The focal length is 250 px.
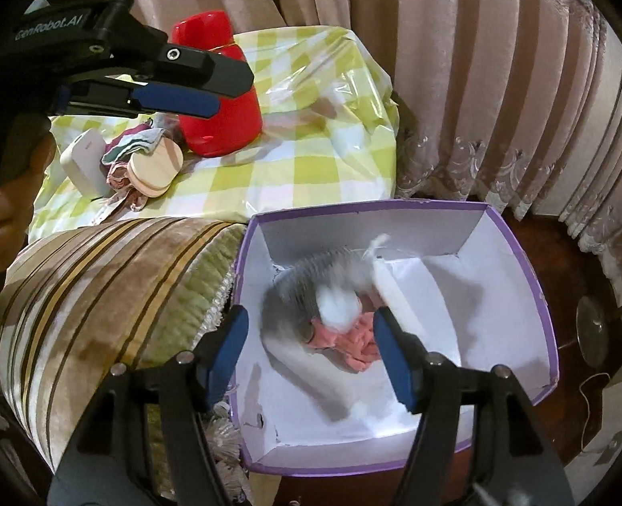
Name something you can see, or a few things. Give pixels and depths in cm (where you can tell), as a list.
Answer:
- pink cloth (356,340): 24.7 cm
- striped cushion (99,284)
- yellow-checked table (308,167): 30.9 cm
- white cloth (336,308)
- round wooden disc (156,167): 28.2 cm

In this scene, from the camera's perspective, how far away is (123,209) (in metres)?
0.293

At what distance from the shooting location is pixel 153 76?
0.061 metres

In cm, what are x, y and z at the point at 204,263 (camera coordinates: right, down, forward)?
(-8.7, 0.9, 19.0)

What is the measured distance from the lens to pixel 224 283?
7.73 inches

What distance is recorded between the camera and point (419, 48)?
1.465ft

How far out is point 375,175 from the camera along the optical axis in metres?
0.289

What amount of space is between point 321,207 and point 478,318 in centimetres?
26.1

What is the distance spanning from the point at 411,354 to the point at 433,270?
0.955 ft

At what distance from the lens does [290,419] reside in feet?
0.766

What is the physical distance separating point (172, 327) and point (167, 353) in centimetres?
1.9

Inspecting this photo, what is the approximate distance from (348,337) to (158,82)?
26.1cm

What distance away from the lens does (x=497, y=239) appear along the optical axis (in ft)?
0.809

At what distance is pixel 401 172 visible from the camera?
0.819m

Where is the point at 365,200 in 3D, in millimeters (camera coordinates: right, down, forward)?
(63, -60, 274)

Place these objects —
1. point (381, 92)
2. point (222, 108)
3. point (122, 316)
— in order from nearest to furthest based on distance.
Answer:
point (122, 316)
point (222, 108)
point (381, 92)

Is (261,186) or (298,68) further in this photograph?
(298,68)

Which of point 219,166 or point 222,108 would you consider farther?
point 219,166
